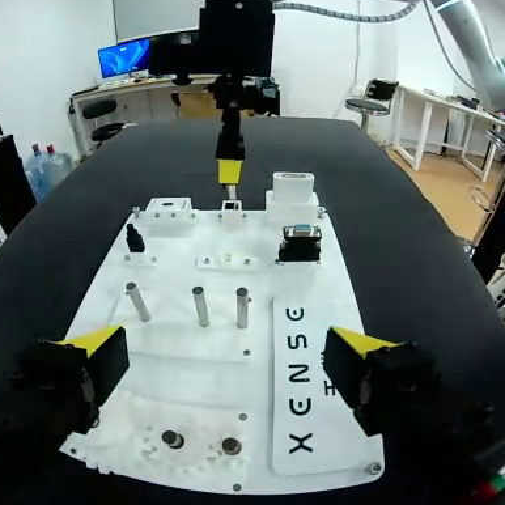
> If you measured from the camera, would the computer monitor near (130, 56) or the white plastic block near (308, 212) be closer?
The white plastic block
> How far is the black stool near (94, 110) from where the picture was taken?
About 191.6 centimetres
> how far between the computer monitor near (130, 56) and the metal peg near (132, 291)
About 304.6 centimetres
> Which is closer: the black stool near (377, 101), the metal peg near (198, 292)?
The metal peg
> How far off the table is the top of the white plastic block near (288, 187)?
About 6.5 centimetres
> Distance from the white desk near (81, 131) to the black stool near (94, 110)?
About 56.0 centimetres
